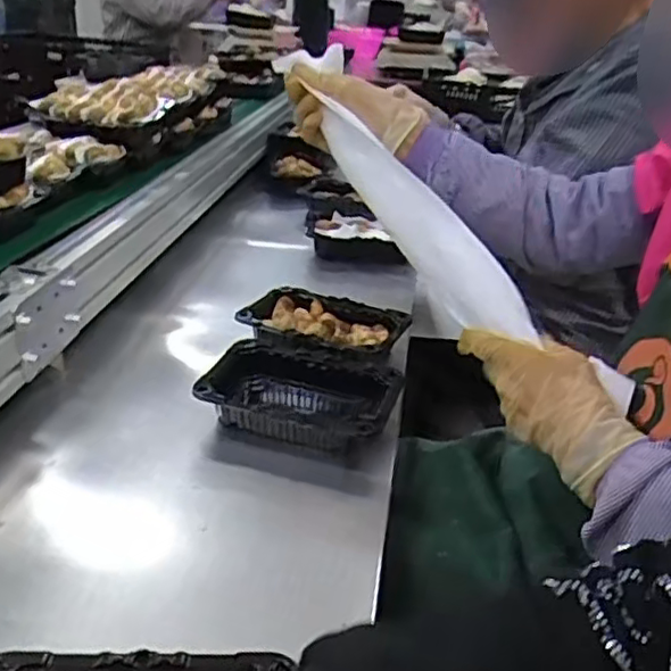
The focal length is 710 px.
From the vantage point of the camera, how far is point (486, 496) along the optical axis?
2.154ft

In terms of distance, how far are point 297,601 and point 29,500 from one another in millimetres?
249

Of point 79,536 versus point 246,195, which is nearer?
point 79,536

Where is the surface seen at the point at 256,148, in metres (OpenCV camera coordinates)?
(-0.168, -0.397, 1.503)

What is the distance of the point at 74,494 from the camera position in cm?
60.3

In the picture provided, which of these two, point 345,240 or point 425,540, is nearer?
point 425,540

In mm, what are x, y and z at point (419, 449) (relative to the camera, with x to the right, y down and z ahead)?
(83, 114, 705)

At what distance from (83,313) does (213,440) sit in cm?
22.5

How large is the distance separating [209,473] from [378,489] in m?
0.150

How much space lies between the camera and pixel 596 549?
19.72 inches

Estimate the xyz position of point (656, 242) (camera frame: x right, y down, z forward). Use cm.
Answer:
(30.5, -8.8, 67.2)

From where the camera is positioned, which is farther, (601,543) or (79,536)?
(79,536)

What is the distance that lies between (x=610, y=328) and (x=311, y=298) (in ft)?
1.504

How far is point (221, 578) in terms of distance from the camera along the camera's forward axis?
54.0cm

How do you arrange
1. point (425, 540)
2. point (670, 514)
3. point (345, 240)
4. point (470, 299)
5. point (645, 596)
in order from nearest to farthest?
point (645, 596) < point (670, 514) < point (425, 540) < point (470, 299) < point (345, 240)

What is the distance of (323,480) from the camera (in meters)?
0.635

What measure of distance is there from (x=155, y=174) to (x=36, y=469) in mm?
558

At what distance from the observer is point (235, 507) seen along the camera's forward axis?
58.8 centimetres

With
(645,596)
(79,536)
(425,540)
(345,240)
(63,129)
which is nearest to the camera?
(645,596)

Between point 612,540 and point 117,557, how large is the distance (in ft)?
1.193

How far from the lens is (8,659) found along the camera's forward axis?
1.338 ft

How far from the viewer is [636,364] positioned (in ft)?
1.988

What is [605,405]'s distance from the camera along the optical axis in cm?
53.0
